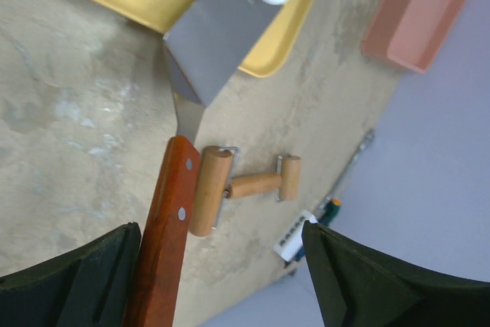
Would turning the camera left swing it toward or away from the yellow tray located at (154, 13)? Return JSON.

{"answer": "toward"}

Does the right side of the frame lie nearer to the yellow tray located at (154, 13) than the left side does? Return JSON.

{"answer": "no"}

